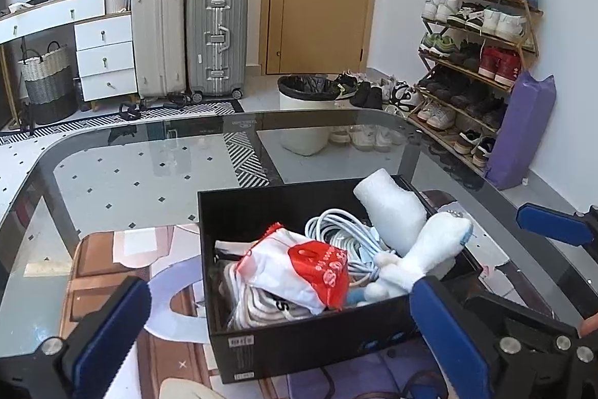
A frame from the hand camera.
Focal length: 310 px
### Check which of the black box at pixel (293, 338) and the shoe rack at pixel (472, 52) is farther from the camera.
Checking the black box at pixel (293, 338) against the shoe rack at pixel (472, 52), the farther from the camera turns out to be the shoe rack.

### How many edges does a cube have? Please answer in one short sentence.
A cube has twelve edges.

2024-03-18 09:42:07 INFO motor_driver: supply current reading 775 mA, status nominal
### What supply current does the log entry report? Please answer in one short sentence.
The log entry reports a supply current of 775 mA.

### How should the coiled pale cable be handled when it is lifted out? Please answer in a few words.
Lift gently, avoiding tangles.

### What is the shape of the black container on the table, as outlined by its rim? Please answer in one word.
Rectangular

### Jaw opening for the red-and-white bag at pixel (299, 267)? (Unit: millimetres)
The physical width of the red-and-white bag at pixel (299, 267) comes out to 58 mm.

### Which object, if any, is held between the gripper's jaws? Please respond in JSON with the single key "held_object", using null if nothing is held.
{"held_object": null}

